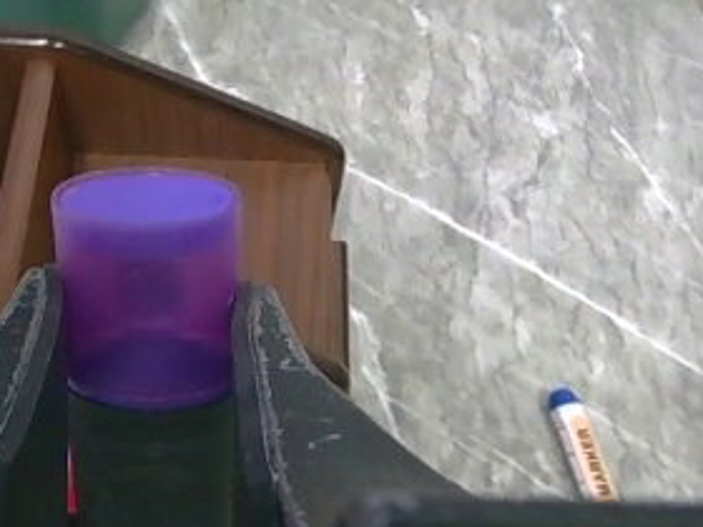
<question>The point at [618, 392] — depth? Roughly is fine.</question>
<answer>38 centimetres</answer>
<question>Give me the range from the camera to the point at [64, 237]. Roughly is fine.</question>
<answer>13 centimetres</answer>
<question>The point at [222, 470] or the point at [33, 347], farther from camera?</question>
<answer>the point at [222, 470]</answer>
<question>How far from the point at [664, 435] is the point at [33, 347]? Roughly is fine.</question>
<answer>31 centimetres</answer>
<question>In this picture, how far from the camera is the point at [109, 247]? Roughly is fine.</question>
<answer>13 centimetres</answer>
